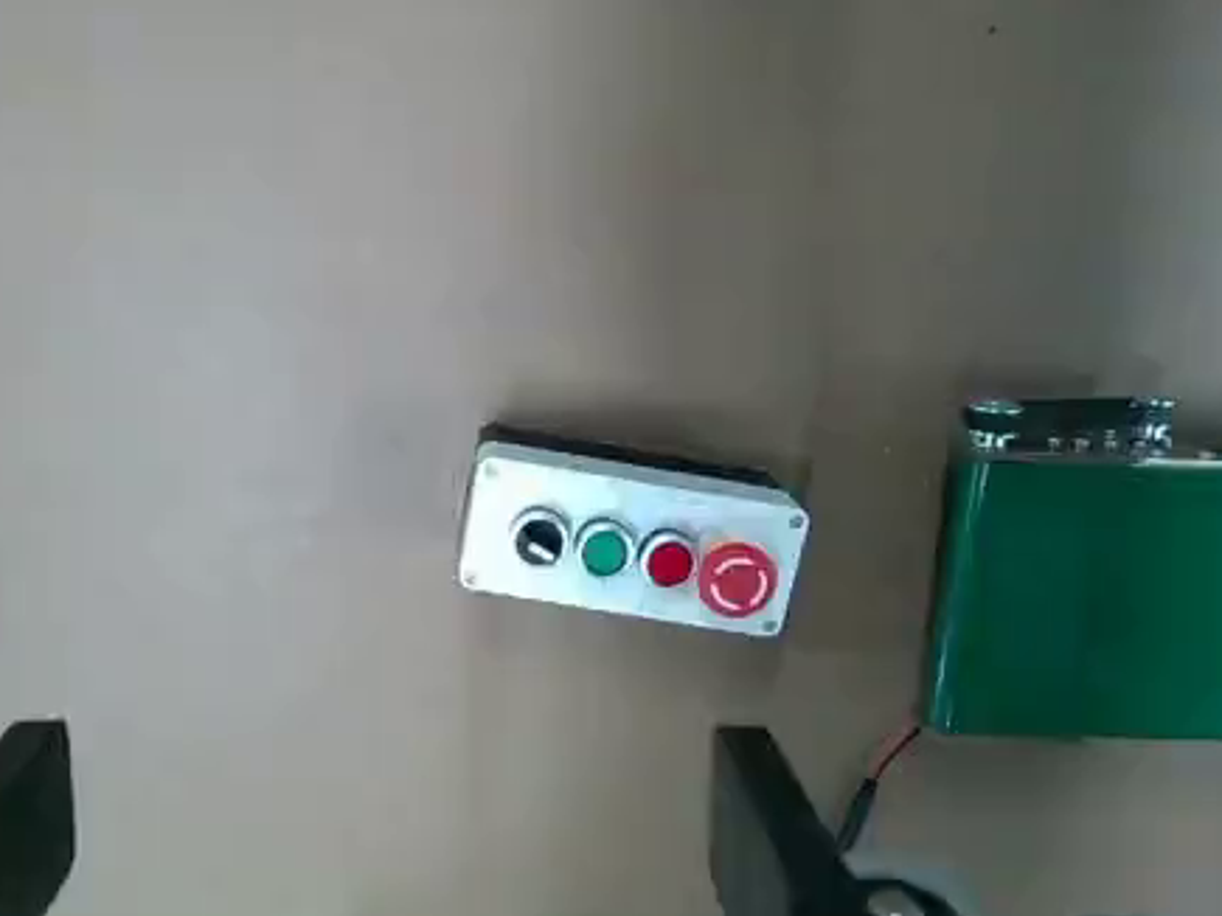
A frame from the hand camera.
In camera coordinates, the small red button at pixel column 737, row 571 has a depth of 55 centimeters.
At full length, the control box at pixel column 574, row 521 measures close to 17 centimeters.
The distance between the camera and the control box at pixel column 574, row 521 comes out to 55 centimeters.
From the image, the width of the small red button at pixel column 737, row 571 is estimated at 4 centimeters.
The width of the control box at pixel column 574, row 521 is 8 centimeters.
